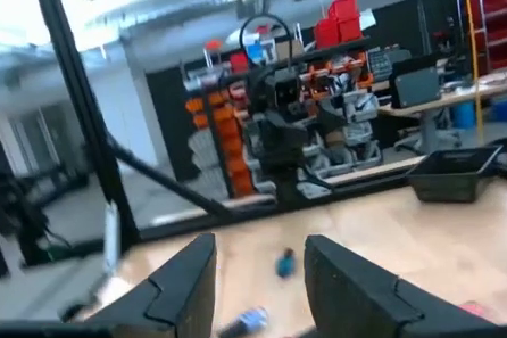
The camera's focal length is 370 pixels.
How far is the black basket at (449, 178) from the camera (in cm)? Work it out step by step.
Actual span ≈ 12.8 cm
Opposite edges: (409, 180), (494, 173)
Span in pixels = √((494 − 409)² + (180 − 173)²) = 85 px
Distance from the camera = focal length × actual span ÷ span in pixels = 370 × 12.8 ÷ 85 = 55.7 cm
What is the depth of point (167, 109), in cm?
354.5
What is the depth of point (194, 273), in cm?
7.7
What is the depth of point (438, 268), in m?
0.405
